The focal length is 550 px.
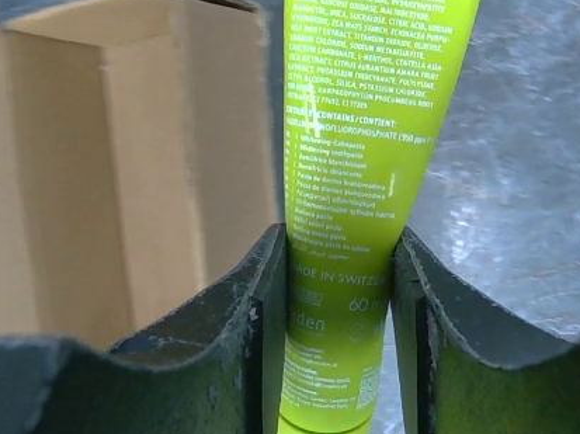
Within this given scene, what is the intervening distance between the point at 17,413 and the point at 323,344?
0.105 m

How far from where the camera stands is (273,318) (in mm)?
126

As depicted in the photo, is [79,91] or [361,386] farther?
[79,91]

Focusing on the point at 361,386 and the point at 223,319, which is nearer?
the point at 223,319

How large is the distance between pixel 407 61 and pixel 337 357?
7.3 centimetres

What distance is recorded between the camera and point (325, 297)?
132 mm

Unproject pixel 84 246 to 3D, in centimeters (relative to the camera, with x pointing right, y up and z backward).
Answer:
(-9.1, -1.3, -25.7)

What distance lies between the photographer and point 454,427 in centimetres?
7.6

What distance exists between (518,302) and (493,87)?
104mm

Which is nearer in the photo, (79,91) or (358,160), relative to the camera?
(358,160)

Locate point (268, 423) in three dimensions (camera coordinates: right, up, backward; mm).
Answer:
(-4, -44, -123)

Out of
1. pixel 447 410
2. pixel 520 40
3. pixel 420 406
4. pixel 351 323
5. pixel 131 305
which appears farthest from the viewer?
pixel 131 305

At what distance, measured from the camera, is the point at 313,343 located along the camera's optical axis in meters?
0.137

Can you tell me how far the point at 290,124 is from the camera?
12.2 centimetres

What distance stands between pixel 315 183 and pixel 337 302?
0.030 metres

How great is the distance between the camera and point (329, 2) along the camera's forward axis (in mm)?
109

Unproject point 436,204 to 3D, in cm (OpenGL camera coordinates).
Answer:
(7.0, 0.6, -25.8)

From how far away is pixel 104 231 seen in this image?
0.883 ft

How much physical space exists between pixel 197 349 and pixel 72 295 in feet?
0.631

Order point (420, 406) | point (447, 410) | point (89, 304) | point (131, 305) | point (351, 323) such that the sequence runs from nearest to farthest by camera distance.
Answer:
point (447, 410), point (420, 406), point (351, 323), point (89, 304), point (131, 305)

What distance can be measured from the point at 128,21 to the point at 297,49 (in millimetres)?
151

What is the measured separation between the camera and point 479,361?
0.062 metres

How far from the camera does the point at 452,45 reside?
113 millimetres
